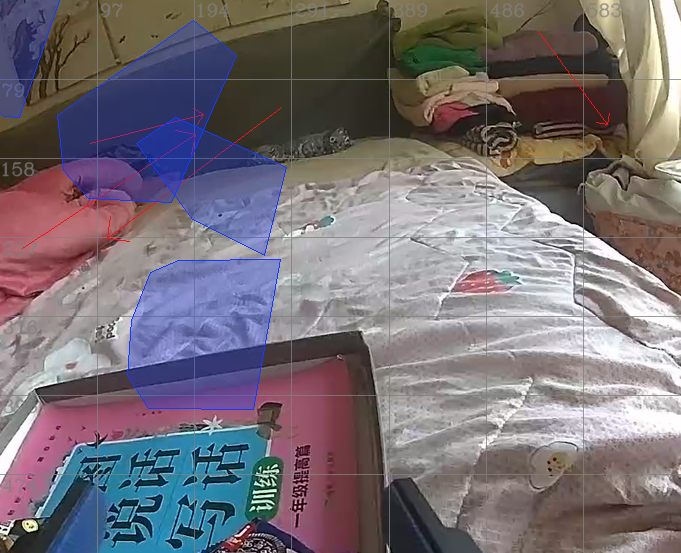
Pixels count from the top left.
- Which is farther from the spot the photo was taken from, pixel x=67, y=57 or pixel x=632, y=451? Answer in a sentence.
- For pixel x=67, y=57 versus pixel x=632, y=451, the deeper object is pixel x=67, y=57.
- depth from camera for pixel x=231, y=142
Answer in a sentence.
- The distance between the lens and pixel x=231, y=142 is 1.98 m.
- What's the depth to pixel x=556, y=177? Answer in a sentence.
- From where the picture was taken, pixel x=556, y=177 is about 1.47 m away.
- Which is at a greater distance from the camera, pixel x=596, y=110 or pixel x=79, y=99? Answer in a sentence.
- When pixel x=596, y=110 and pixel x=79, y=99 are compared by camera distance, the farther is pixel x=79, y=99.
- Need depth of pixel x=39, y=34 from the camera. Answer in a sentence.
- From the lens, pixel x=39, y=34 is about 1.86 m away.
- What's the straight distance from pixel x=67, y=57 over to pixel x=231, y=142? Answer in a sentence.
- The real-world distance between pixel x=67, y=57 and pixel x=231, y=142 is approximately 1.10 m.
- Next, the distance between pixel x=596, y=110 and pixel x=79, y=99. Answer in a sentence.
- As the crow flies, pixel x=596, y=110 to pixel x=79, y=99 is 2.33 m.
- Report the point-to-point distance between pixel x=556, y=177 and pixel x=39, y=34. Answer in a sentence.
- Measured point to point, pixel x=556, y=177 and pixel x=39, y=34 are 2.55 m apart.
